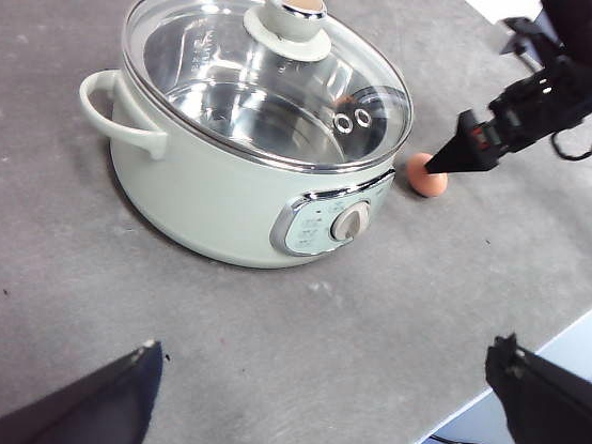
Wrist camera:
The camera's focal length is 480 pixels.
If a banner gradually covered the image from the top down, which of the lid or the knob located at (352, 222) would be hidden first? the lid
A box must be placed so both the brown egg located at (427, 184) and the lid are to its right in the image. Which one should it sit just beside, the lid or the brown egg located at (427, 184)? the lid
A person faces the camera. To push the lid toward the knob, which way should they slide it, their left or right? left
Suppose another picture is butted against this photo's left edge. Is the brown egg located at (427, 184) nearer that shared border than the opposite edge? no
To touch the knob, would the camera have to travel farther than the brown egg located at (427, 184) is from it? no
Using a camera frame where z increases straight out from the lens, is the z value of the knob larger than that of the brown egg located at (427, 184)? no
